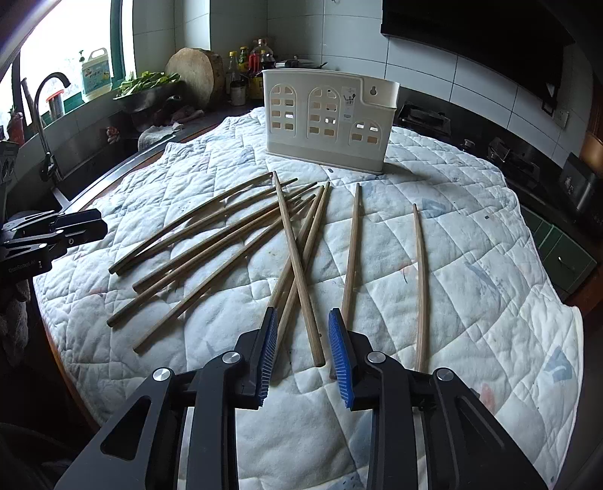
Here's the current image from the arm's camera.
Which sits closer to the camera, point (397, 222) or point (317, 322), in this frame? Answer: Point (317, 322) is nearer the lens.
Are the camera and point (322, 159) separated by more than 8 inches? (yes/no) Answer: Yes
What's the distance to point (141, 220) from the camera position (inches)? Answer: 9.3 inches from the camera.
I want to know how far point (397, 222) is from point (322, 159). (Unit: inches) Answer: Somewhere around 6.0 inches.
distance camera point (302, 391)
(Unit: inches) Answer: It's roughly 5.0 inches from the lens.
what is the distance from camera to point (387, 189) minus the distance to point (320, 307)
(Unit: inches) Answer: Point (387, 189) is farther by 4.6 inches.
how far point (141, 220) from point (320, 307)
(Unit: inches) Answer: Straight line: 9.3 inches.
